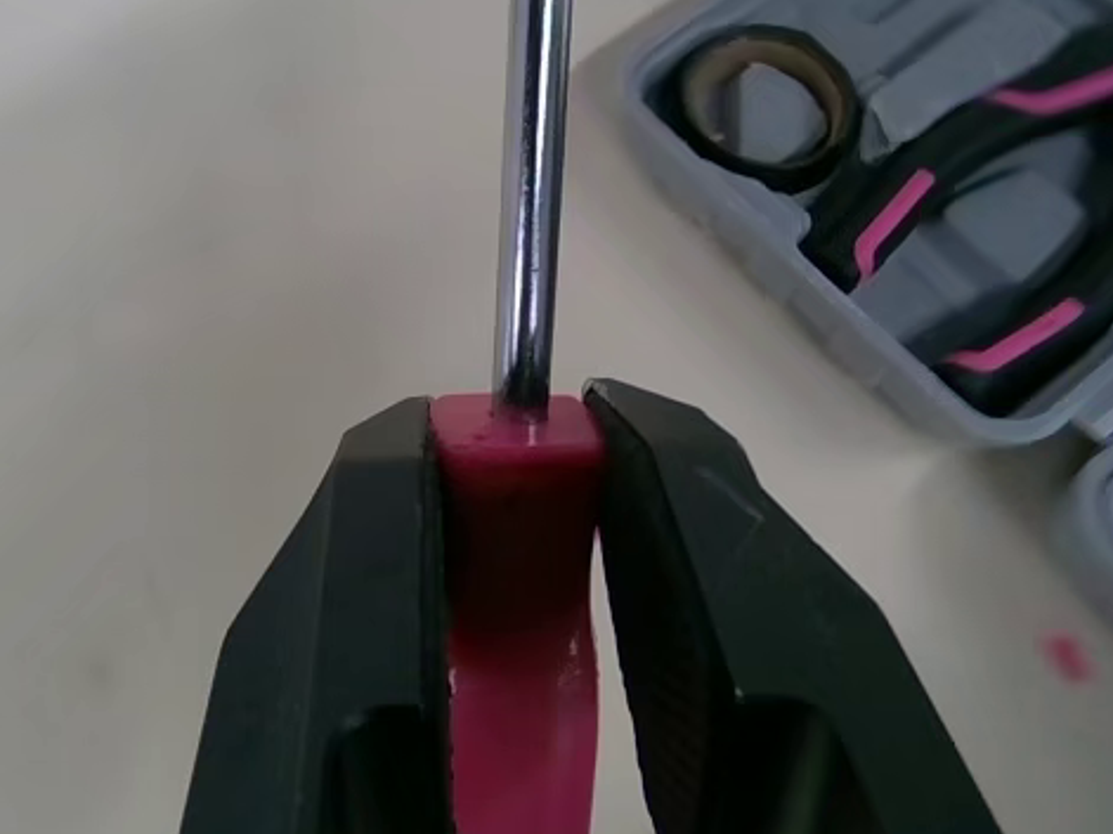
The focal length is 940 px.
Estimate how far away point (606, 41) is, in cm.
23.9
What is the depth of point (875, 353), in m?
0.183
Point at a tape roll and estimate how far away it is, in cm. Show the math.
Position in the image: (790, 53)
Edges: (700, 46), (833, 166)
Size in the image = √((833 − 700)² + (166 − 46)²) = 179 px
True size ≈ 4.2 cm
Depth = focal length × true size ÷ size in the image = 940 × 4.2 ÷ 179 = 22.1 cm
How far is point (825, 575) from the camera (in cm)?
6.7
